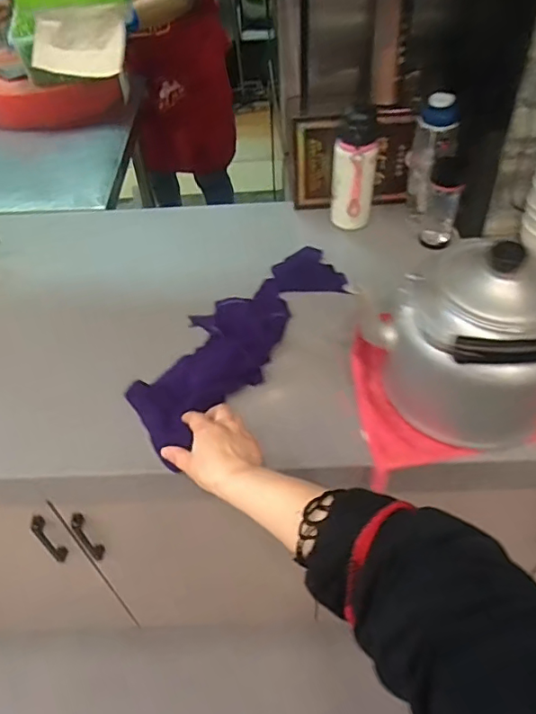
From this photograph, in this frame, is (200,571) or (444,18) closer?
(444,18)

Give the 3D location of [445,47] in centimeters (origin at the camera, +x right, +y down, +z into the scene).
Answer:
(31.4, -54.7, 94.5)

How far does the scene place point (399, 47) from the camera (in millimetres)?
861

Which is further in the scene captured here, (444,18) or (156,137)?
(156,137)

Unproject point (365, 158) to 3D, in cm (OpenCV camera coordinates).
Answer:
(15.8, -32.1, 86.8)

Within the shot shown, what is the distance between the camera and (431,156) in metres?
0.87

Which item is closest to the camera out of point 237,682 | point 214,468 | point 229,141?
point 214,468

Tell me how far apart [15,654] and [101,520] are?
34.6cm

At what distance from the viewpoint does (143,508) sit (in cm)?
120.1

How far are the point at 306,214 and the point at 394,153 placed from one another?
0.19m

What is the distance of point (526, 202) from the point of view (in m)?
0.86

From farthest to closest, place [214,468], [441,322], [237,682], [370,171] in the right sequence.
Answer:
[237,682], [370,171], [441,322], [214,468]

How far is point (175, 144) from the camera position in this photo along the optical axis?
1.77 m

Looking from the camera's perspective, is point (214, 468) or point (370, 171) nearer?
point (214, 468)

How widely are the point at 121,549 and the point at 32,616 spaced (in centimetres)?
24.8

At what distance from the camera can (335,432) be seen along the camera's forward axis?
722mm

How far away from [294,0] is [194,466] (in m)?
0.78

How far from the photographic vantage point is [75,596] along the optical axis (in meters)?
1.20

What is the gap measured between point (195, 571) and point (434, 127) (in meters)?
1.01

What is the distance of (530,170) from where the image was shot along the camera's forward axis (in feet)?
2.71

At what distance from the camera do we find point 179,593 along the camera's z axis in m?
1.19

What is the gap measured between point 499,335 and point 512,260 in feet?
0.29

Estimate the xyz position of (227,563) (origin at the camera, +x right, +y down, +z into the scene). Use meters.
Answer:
(-0.089, 0.460, 1.195)
